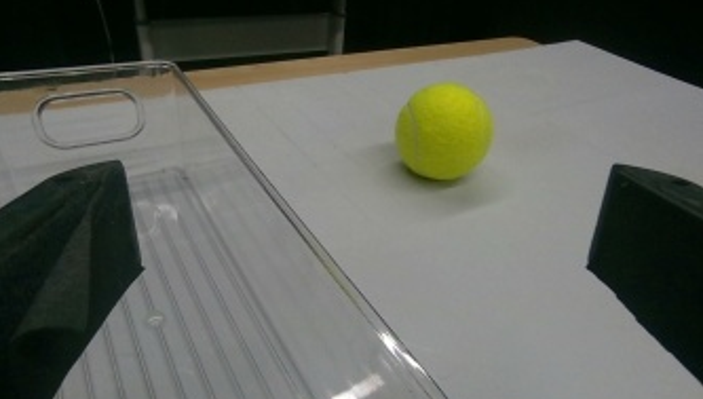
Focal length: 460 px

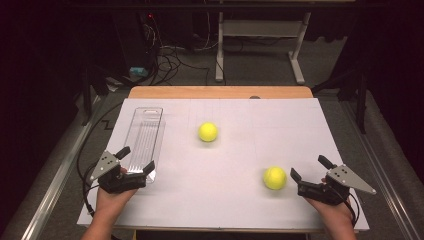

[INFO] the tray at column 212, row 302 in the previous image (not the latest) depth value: 221 mm
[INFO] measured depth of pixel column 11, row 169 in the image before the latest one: 274 mm
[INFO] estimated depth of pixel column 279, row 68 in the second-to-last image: 522 mm
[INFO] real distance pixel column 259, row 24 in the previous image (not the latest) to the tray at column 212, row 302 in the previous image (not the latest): 1577 mm
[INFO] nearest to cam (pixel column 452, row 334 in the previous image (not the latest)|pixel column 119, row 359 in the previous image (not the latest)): pixel column 119, row 359 in the previous image (not the latest)
